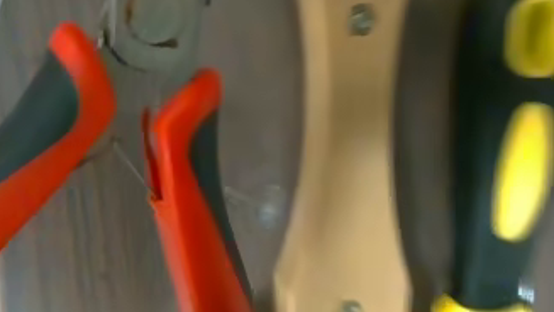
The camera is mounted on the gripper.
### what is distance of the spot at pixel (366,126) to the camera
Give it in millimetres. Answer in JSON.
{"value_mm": 140}

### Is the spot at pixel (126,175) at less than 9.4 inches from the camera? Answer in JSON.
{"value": true}

